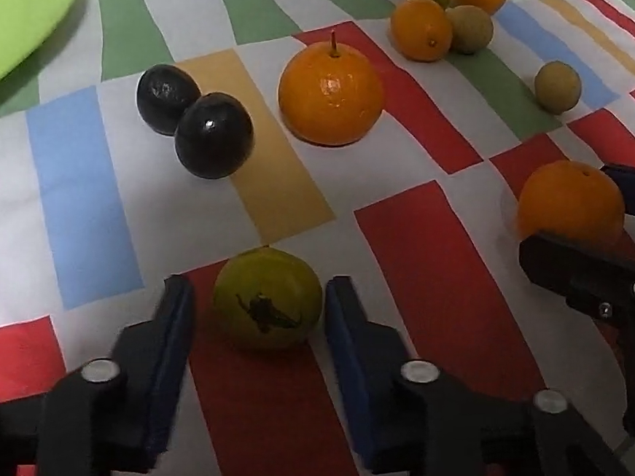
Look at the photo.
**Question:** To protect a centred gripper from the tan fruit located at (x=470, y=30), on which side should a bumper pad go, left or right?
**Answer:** Right

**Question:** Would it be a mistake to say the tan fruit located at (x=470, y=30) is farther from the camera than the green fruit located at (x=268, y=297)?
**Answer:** No

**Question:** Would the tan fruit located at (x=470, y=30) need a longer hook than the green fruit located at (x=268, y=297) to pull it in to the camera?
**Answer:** Yes

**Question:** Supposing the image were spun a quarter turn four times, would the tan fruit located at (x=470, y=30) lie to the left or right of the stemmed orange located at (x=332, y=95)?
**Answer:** Right

